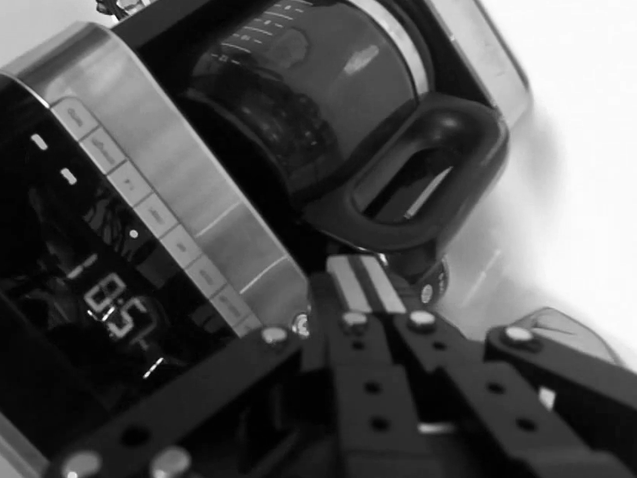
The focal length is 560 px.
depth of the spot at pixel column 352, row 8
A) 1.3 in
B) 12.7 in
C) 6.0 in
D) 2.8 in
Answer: B
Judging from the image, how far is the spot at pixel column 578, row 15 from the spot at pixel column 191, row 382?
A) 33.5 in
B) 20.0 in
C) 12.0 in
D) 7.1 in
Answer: C
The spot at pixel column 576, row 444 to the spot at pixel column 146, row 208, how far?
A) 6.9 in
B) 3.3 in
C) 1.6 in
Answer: A
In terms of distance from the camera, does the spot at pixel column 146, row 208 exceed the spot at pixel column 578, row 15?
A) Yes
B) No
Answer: B
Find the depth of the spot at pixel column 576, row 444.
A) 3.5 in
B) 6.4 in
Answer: A
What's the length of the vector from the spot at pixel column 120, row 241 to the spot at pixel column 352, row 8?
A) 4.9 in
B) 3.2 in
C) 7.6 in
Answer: C
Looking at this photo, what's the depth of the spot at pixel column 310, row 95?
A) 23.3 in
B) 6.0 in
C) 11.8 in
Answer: C
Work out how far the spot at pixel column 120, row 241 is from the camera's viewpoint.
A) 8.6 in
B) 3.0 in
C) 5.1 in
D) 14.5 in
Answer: A
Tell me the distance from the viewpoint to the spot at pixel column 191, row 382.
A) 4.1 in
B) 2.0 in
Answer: A
